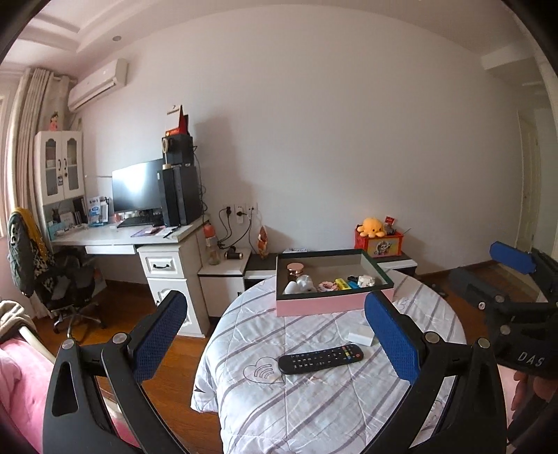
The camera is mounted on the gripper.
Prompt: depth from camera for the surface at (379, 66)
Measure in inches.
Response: 47.6 inches.

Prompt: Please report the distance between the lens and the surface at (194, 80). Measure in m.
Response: 1.306 meters or so.

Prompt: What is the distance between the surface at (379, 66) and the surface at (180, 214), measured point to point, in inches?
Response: Looks like 74.4 inches.

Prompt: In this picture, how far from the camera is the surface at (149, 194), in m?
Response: It's roughly 1.372 meters from the lens.

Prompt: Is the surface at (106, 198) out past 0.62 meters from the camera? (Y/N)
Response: Y

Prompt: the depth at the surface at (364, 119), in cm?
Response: I'd estimate 134.3 centimeters.

